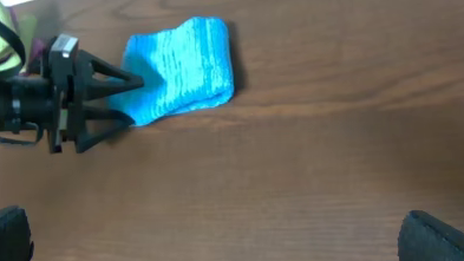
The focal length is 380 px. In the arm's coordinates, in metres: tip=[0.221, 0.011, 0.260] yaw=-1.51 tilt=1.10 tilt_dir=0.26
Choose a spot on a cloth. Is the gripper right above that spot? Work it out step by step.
Cloth: at (180, 57)
Spot straight below the gripper: below the picture
Offset right in the picture ≈ -0.133 m
Offset up in the picture ≈ 0.297 m
Picture right, in the arm's axes = (cos(yaw), sin(yaw)) = (cos(-1.51), sin(-1.51)) = (0.061, -0.998)
Picture up, in the arm's axes = (-sin(yaw), cos(yaw)) = (0.998, 0.061)
Move = offset right * picture right + offset up * picture up = -0.133 * (0.061, -0.998) + 0.297 * (0.998, 0.061) = (0.288, 0.151) m
New position = tip + move = (0.221, 0.011) + (0.288, 0.151) = (0.509, 0.162) m
Length of the move = sqrt(0.288^2 + 0.151^2) = 0.325 m
Lined up (within 0.02 m)? 0.325 >= 0.02, so no
